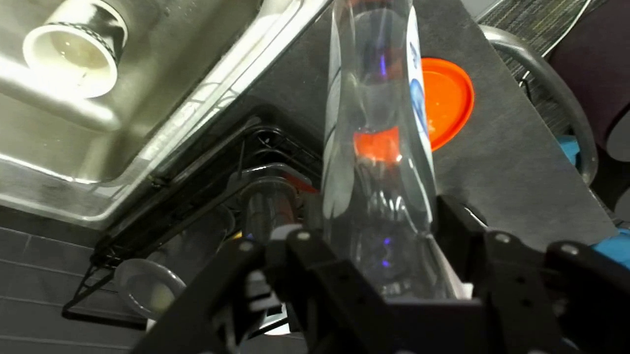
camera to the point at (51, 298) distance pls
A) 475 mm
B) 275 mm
A) 475 mm
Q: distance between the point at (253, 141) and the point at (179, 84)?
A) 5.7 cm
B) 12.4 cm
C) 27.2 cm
B) 12.4 cm
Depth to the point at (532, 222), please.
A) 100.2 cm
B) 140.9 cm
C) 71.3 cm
C) 71.3 cm
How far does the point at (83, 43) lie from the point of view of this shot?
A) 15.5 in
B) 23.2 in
A) 15.5 in
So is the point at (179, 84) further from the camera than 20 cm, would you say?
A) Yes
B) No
A) Yes
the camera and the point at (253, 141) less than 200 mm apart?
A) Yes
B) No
B) No
